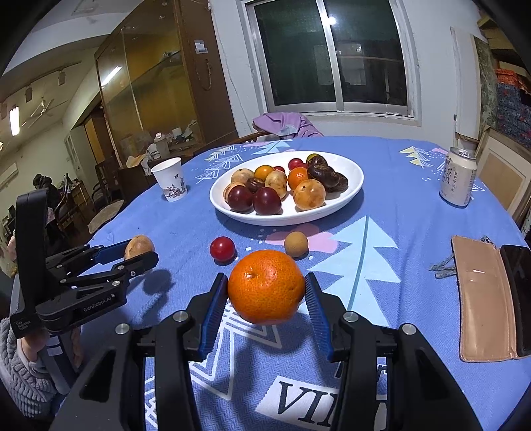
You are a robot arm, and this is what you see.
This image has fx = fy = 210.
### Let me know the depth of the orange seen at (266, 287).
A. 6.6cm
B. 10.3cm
B

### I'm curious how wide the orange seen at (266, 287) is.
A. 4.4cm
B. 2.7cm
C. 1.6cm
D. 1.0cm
A

